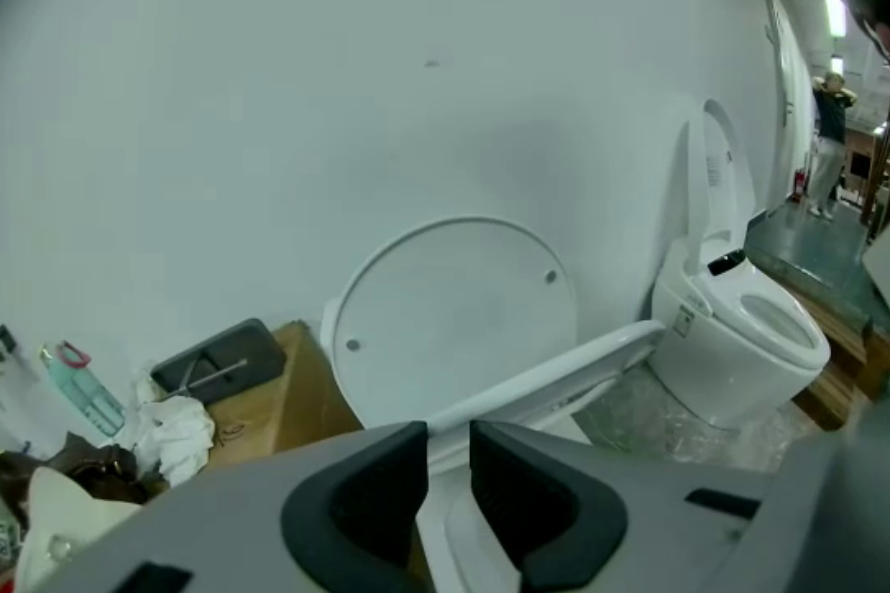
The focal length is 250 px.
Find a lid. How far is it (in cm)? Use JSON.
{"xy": [462, 304], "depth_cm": 31.8}
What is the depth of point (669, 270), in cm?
72.8
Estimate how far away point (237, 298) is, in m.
0.42
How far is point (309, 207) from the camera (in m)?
0.40
